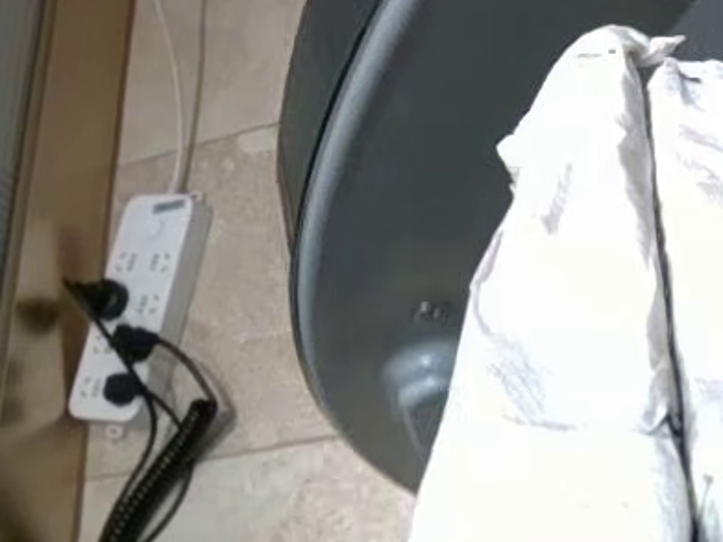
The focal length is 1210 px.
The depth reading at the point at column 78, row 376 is 1.35 meters.
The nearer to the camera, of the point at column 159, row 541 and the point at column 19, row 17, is the point at column 159, row 541.
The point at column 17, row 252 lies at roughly 1.35 meters from the camera.
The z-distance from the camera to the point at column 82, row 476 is 1.33 meters.
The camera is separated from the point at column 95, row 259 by 1.43 meters.
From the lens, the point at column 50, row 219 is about 1.39 meters away.
